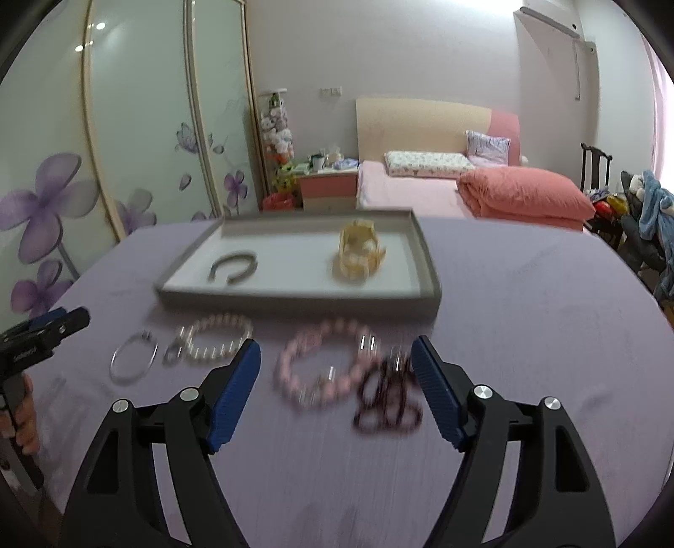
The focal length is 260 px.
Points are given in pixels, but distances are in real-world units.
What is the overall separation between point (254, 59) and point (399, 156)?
1.575m

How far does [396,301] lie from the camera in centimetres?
22.5

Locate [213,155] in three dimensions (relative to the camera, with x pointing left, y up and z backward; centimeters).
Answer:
(79.9, 76.6, -143.0)

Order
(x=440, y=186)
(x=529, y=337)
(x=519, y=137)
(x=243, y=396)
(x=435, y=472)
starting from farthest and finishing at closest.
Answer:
(x=519, y=137) → (x=440, y=186) → (x=529, y=337) → (x=435, y=472) → (x=243, y=396)

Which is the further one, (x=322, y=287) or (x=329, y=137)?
(x=329, y=137)

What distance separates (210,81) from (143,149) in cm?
78.3

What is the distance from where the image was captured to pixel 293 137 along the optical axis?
6.699ft

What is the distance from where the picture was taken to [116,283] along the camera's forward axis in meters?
0.345

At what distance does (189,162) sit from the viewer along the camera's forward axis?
1.238m

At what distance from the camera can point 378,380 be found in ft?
0.630

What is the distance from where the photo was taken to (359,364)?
0.201 metres

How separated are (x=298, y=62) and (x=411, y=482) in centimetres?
247.6

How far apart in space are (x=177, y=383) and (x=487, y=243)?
1.442 feet

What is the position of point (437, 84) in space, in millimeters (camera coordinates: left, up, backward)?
(-840, 1579, -1626)

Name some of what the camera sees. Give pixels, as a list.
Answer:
- pink bead bracelet (324, 364)
- dark red bracelet (389, 398)

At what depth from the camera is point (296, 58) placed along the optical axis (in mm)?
1621

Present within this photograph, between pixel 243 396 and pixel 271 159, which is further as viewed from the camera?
pixel 271 159

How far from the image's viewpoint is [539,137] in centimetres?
165.5
